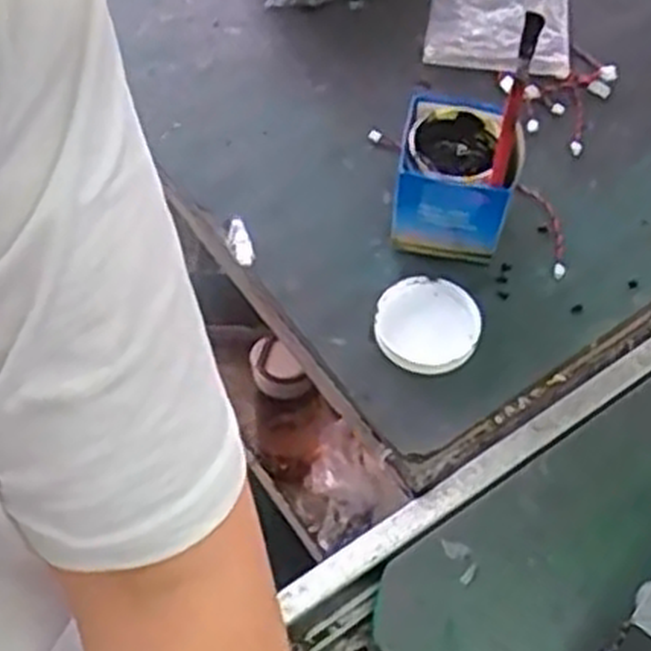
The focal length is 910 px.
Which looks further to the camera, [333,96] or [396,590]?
[333,96]

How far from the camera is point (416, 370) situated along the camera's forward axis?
74.4 cm

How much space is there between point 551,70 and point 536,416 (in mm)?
382

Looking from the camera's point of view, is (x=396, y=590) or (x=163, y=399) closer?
(x=163, y=399)

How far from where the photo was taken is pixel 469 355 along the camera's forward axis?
750 millimetres

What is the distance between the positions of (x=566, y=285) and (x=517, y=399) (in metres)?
0.12

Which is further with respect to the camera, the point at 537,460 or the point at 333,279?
the point at 333,279

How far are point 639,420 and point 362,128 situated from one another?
381 millimetres

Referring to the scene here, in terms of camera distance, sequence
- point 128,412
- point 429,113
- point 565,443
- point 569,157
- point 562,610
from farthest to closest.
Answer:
point 569,157 → point 429,113 → point 565,443 → point 562,610 → point 128,412

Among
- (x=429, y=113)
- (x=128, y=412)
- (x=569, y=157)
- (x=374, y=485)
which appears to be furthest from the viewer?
(x=374, y=485)

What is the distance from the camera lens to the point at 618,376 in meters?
0.75

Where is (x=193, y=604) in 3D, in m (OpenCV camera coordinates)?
(-0.049, 0.104, 0.349)

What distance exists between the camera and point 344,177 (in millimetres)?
869

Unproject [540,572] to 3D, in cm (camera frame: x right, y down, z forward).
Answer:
(15.0, 17.1, 64.1)

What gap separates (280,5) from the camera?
98.3 centimetres

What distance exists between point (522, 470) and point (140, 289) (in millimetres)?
446

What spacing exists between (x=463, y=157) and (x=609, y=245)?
0.16 m

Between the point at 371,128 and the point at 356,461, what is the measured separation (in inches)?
15.43

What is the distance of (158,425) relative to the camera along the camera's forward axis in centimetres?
31.0

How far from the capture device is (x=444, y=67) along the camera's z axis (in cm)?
92.2

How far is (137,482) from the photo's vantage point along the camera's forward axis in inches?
12.38

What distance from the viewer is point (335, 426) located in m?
1.08

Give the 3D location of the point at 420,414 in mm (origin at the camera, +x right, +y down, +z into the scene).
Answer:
(76, 70, 729)
